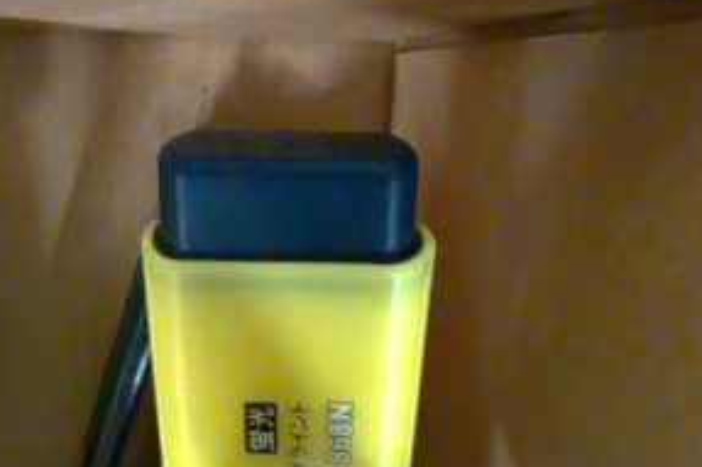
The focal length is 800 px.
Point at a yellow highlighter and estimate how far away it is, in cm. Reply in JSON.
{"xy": [284, 243], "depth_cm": 7.1}
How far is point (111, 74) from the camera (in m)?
0.15
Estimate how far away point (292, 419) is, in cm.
7.7
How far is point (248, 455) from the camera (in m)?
0.08
